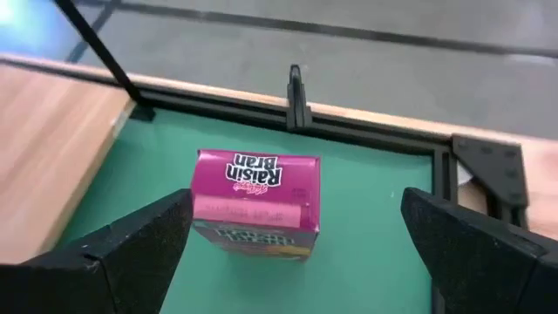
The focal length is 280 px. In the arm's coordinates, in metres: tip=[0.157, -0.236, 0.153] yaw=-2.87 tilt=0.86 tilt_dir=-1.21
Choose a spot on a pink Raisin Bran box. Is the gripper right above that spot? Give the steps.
Pink Raisin Bran box: pixel (255, 202)
Spot straight below the gripper: (306, 227)
Offset right in the image: about -0.025 m
Offset up in the image: about 0.012 m
Image right, in the arm's axes = (cos(yaw), sin(yaw)) = (cos(-2.87), sin(-2.87)) = (-0.963, -0.268)
Image up, in the arm's axes = (-sin(yaw), cos(yaw)) = (0.268, -0.963)
Move = offset right * image right + offset up * image up = -0.025 * (-0.963, -0.268) + 0.012 * (0.268, -0.963) = (0.027, -0.005) m
New position = tip + move = (0.157, -0.236) + (0.027, -0.005) = (0.184, -0.241) m
Distance to move = sqrt(0.027^2 + (-0.005)^2) = 0.027 m
Lined up (within 0.02 m)? 0.027 >= 0.02, so no
